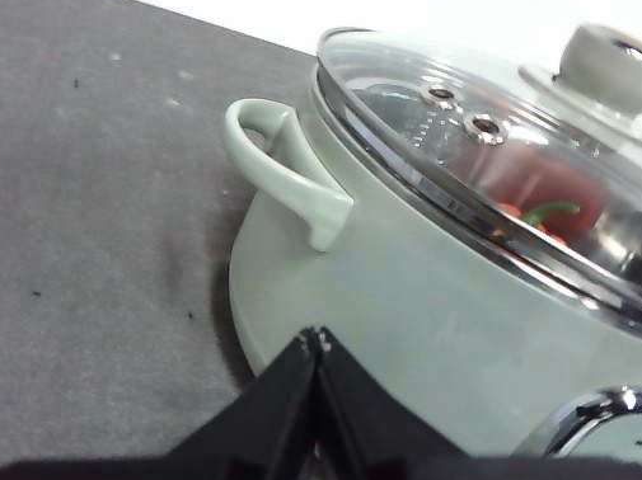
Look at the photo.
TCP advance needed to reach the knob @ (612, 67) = 4.9 in
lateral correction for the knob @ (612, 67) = right
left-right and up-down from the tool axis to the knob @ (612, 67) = right by 4.7 in, up by 2.0 in
